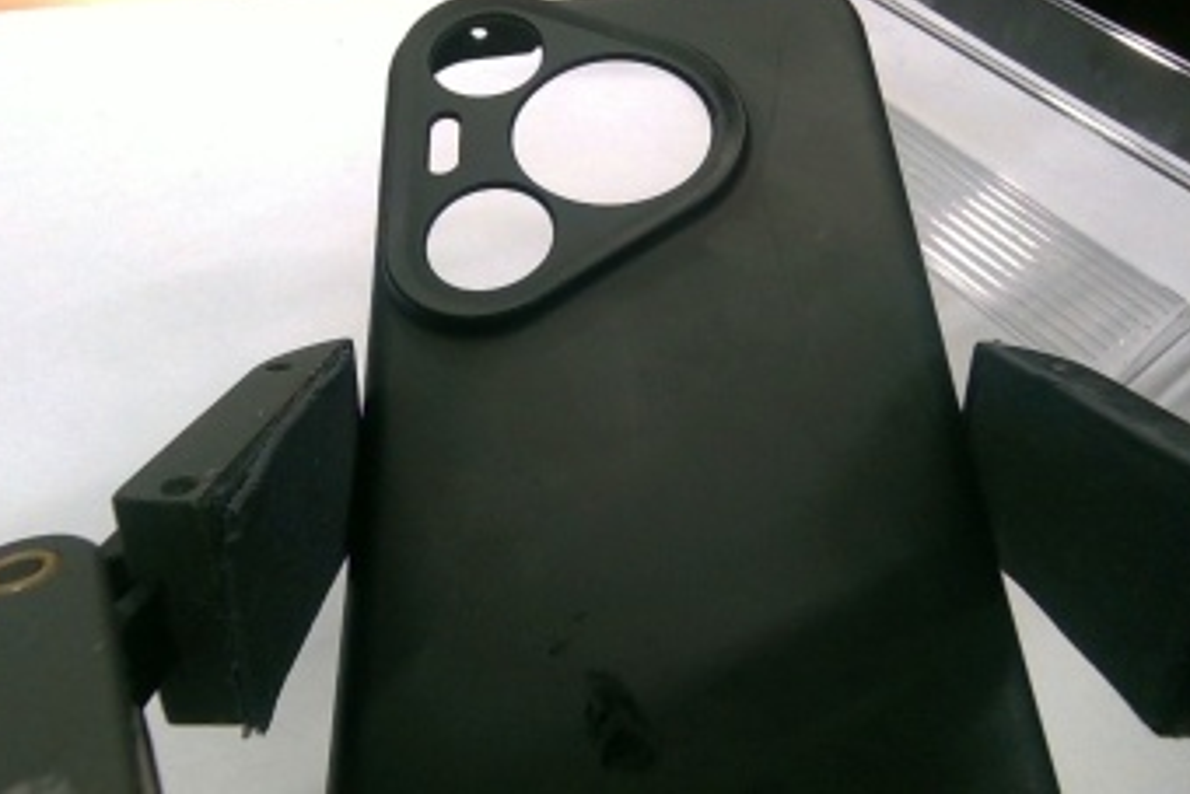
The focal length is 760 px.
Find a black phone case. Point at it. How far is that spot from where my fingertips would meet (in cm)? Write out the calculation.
Where the fingertips would meet: at (648, 388), depth ≈ 11.2 cm
Black phone case: at (677, 592), depth ≈ 8.3 cm
Forward = object depth - fingertip depth = 8.3 - 11.2 = -2.9 cm
Right of the fingertips ≈ 0.1 cm
Down from the fingertips ≈ 2.2 cm
Distance = √(forward² + right² + down²) = √((-2.9)² + 0.1² + 2.2²) = 3.6 cm
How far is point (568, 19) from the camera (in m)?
0.114
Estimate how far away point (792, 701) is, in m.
0.078
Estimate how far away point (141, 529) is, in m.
0.063
